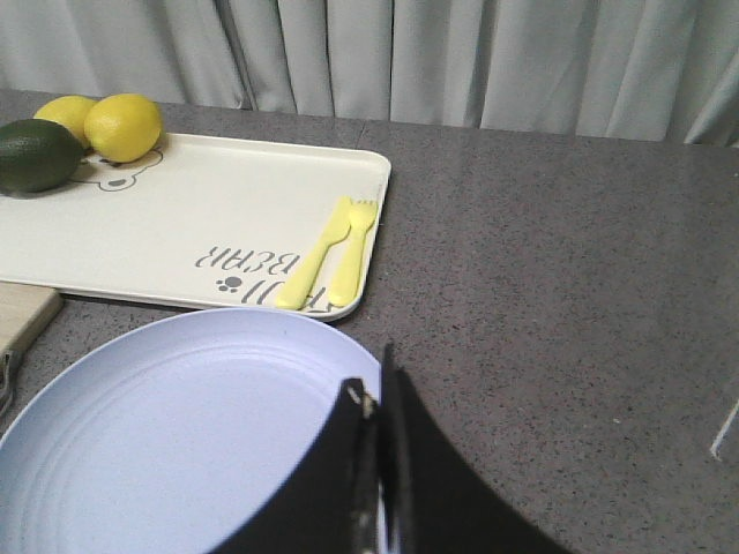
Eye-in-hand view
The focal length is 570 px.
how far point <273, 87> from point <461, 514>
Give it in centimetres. 70 cm
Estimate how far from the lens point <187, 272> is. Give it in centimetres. 47 cm
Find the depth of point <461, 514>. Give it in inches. 3 in
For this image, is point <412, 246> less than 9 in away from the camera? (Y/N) N
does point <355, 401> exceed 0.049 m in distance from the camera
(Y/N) Y
